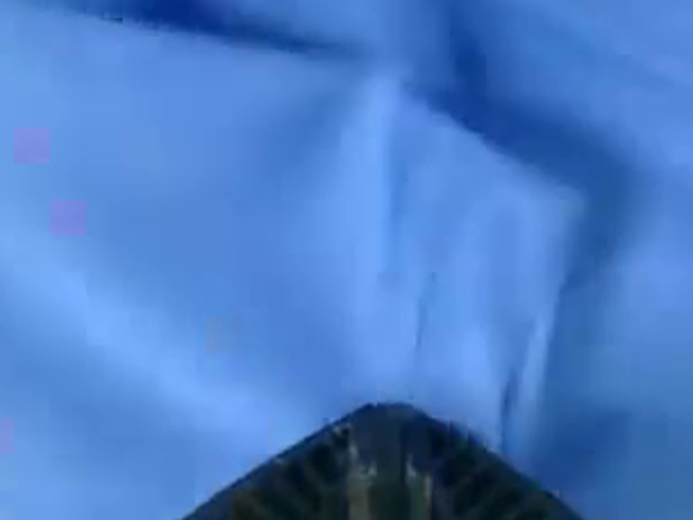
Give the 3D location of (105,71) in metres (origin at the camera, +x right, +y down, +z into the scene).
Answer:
(-0.027, -0.021, 0.121)

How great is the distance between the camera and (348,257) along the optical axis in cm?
12.4

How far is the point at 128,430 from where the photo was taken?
13.4cm

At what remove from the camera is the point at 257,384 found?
130 mm

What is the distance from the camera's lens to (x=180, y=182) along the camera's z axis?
124mm

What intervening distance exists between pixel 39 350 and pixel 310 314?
34 millimetres

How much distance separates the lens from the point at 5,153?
12.5cm

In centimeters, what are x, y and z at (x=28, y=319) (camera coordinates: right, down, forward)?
(-3.8, 0.7, 13.0)

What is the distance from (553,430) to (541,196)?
0.099 ft

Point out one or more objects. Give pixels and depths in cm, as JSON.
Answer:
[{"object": "blue shirt", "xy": [632, 185], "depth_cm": 11.9}]

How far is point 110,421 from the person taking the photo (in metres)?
0.134

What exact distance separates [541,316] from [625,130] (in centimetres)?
2.5

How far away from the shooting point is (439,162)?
0.393 feet

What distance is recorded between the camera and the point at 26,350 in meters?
0.132

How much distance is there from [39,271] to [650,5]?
0.078 metres
